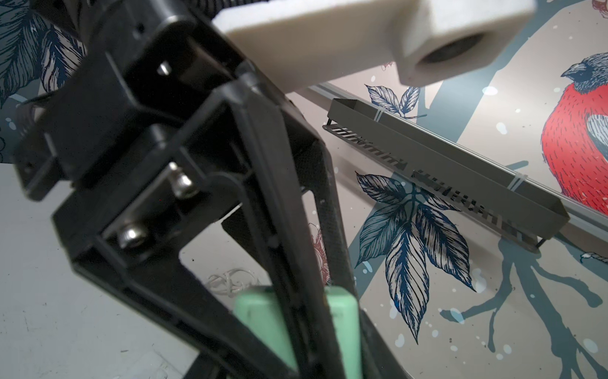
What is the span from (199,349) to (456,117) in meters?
0.62

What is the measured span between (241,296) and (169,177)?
0.04m

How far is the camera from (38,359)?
10.26 inches

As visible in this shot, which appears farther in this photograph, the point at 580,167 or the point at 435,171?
the point at 580,167

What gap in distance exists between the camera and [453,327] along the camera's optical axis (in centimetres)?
54.0

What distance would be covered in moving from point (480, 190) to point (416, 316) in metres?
0.33

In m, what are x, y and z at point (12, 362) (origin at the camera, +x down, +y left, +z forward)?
(0.164, 0.296, 0.249)

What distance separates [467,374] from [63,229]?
2.260 ft

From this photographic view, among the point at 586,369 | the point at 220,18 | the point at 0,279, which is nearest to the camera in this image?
the point at 220,18

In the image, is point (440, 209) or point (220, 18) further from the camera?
point (440, 209)

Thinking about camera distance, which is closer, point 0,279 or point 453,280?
point 0,279

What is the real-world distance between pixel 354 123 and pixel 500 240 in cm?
35.5

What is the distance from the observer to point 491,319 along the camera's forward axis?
0.51 m

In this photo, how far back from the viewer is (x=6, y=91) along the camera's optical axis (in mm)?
454

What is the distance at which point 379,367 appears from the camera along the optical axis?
0.07 m

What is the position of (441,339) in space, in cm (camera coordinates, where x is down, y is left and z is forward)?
(29.4, -28.8, 54.9)

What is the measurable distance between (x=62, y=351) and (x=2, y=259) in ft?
0.52

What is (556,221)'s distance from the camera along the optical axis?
0.34m

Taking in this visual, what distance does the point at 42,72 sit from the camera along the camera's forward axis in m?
0.48

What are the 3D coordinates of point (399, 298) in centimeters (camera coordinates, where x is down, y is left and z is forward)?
(23.4, -21.7, 59.3)

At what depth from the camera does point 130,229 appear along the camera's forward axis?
6.3 centimetres

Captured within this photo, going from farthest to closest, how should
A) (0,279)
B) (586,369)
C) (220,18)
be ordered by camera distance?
(586,369), (0,279), (220,18)

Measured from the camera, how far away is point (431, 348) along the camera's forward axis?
557 millimetres
